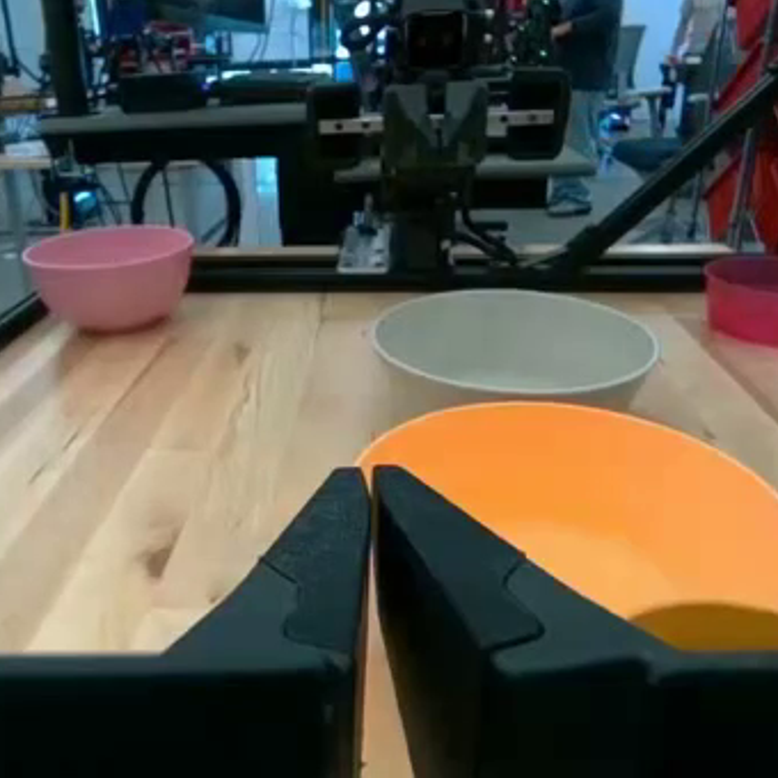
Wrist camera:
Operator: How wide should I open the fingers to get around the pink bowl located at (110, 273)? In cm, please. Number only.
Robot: 13.1
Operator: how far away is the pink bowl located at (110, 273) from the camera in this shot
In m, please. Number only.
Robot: 0.616
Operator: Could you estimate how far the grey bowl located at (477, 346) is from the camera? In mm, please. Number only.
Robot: 546
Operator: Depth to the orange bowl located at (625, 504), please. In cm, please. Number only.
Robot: 34.7
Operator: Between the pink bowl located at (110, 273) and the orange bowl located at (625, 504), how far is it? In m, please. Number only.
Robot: 0.436
